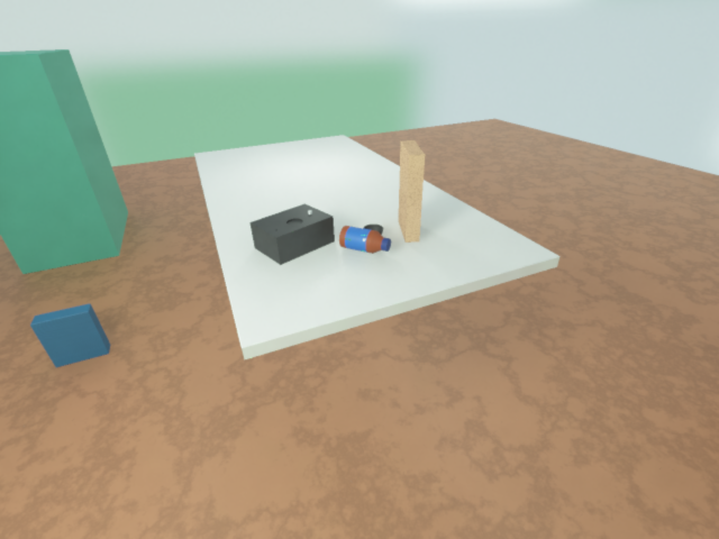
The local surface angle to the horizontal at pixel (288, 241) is 90°.
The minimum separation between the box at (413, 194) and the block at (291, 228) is 16.9 centimetres.
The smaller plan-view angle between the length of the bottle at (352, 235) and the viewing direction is 64°.
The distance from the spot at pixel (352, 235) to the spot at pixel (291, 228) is 13.6 centimetres.
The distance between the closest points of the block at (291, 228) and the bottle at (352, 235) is 3.3 centimetres.
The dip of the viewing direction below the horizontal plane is 32°.
